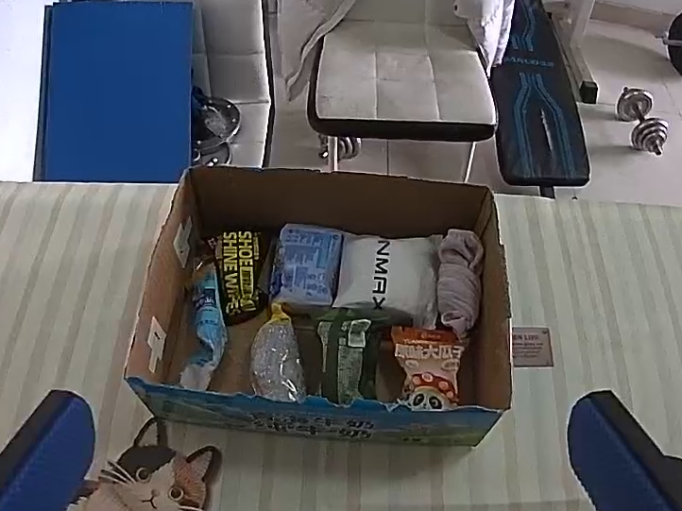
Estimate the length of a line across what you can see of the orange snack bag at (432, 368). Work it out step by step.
Physical size ≈ 5.8 cm
Edges: (401, 368), (459, 368)
Apparent size = 459 - 401 = 58 px
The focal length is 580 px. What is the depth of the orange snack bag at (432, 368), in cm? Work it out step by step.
Distance = focal length · physical size / apparent size = 580 · 5.8 / 58 = 58.0 cm
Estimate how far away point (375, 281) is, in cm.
58.6
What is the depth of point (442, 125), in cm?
126.5
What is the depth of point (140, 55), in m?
1.05
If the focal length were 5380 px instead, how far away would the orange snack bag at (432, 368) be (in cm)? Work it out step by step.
Distance = focal length · physical size / apparent size = 5380 · 5.8 / 58 = 538.0 cm
